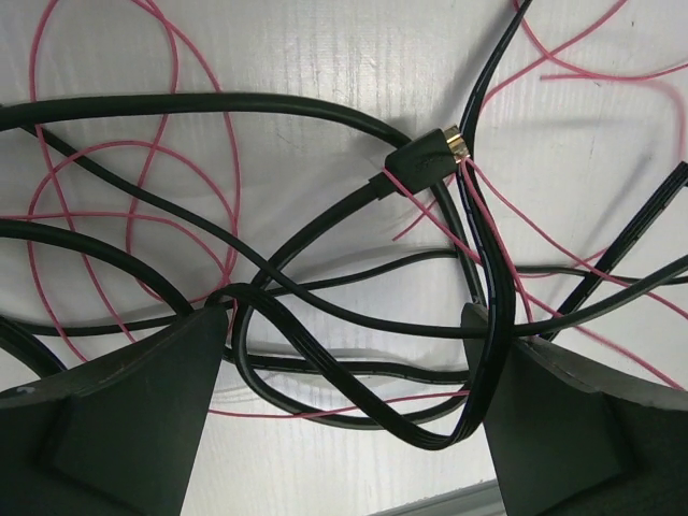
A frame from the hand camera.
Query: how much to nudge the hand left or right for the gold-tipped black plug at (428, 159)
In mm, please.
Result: right 27 mm
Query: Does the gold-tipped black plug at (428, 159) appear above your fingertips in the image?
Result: yes
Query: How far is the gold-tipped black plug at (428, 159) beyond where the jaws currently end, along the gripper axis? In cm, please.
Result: about 2.6 cm
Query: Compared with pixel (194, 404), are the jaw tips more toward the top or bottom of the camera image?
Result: top
